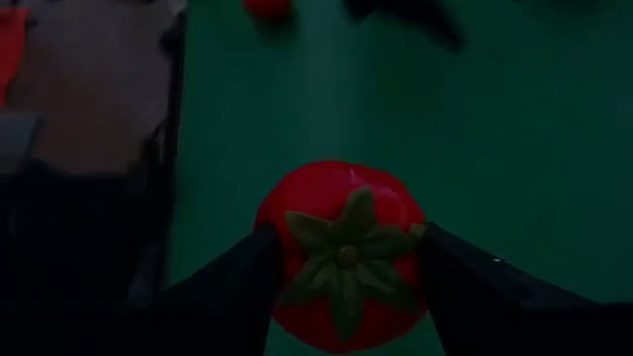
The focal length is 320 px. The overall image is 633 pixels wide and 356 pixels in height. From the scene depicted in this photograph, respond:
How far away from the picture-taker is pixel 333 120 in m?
0.394

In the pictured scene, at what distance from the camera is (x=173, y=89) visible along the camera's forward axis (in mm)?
462

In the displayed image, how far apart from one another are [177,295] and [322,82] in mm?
388

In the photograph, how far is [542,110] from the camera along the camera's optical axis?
1.157 feet

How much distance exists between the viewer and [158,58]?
0.494m

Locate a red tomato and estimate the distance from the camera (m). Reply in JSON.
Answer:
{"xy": [340, 251], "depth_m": 0.095}

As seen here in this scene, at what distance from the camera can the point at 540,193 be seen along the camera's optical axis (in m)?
0.322

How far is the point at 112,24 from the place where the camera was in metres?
0.544

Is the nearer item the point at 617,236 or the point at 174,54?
the point at 617,236

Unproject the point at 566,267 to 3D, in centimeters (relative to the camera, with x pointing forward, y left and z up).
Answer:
(29.5, -23.0, -8.2)

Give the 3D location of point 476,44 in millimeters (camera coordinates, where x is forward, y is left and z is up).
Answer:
(398, -197, 167)

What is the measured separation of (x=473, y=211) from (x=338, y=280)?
27.8 cm

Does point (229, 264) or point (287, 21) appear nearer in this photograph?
point (229, 264)

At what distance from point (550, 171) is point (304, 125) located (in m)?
0.272

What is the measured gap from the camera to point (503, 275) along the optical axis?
0.068m

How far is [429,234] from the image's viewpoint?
94 mm

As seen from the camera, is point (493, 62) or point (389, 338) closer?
point (389, 338)

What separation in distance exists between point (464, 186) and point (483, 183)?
0.76 inches
